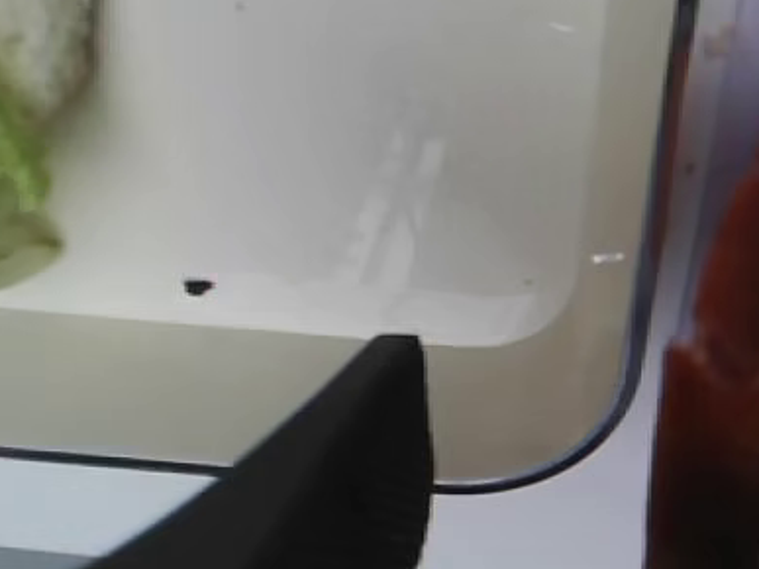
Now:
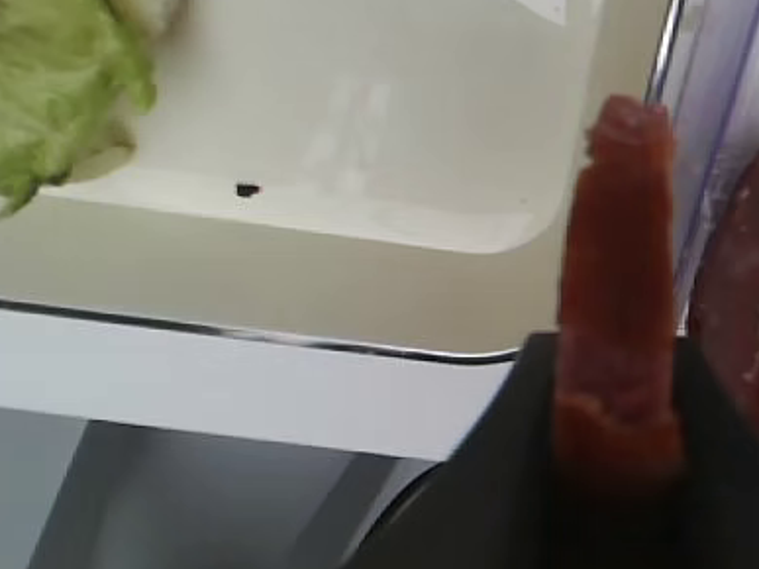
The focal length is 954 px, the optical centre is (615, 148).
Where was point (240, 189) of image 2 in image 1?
[189, 286]
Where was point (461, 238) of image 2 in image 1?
[460, 332]
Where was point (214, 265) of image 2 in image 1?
[159, 385]
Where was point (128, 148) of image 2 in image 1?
[53, 245]
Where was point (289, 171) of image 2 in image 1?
[244, 264]
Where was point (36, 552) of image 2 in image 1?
out of view
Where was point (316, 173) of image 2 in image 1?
[277, 264]
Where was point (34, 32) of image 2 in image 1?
out of view
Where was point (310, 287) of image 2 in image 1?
[275, 406]
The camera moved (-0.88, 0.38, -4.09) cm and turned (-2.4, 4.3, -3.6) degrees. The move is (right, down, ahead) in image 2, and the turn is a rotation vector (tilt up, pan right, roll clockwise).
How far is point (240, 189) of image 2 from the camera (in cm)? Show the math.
In image 1: (189, 286)
Lens distortion: small
Without the rotation = (189, 286) rotated by (2.4, -4.3, 3.6) degrees = (95, 220)
Disparity in x = 95 - 240 = -145 px
Pixels from centre = 95 - 615 = -520 px
Depth = (focal length * move right - pixels from centre * move ahead) / disparity = (954 * (-0.88) - (-520) * (-4.09)) / (-145) = (-839.52 - 2126.8) / (-145) = -2966.32 / (-145) = 20.5 cm
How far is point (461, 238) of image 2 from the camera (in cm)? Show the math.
In image 1: (460, 332)
Lens distortion: small
Without the rotation = (460, 332) rotated by (2.4, -4.3, 3.6) degrees = (377, 281)
Disparity in x = 377 - 461 = -84 px
Pixels from centre = 377 - 615 = -238 px
Depth = (focal length * move right - pixels from centre * move ahead) / disparity = (954 * (-0.88) - (-238) * (-4.09)) / (-84) = (-839.52 - 973.42) / (-84) = -1812.94 / (-84) = 21.6 cm
